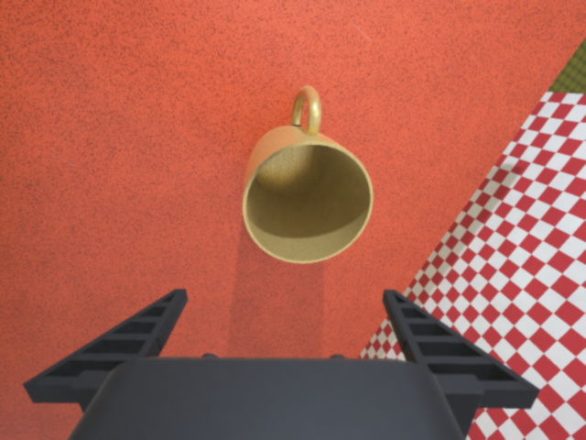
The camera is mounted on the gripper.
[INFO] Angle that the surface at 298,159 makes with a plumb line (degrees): 90°
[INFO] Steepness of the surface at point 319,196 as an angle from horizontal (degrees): 83°
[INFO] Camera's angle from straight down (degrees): 27°
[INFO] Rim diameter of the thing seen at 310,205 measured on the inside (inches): 3.6 inches
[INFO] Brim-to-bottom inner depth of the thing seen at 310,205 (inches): 4.7 inches
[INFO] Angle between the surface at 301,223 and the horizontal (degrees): 86°
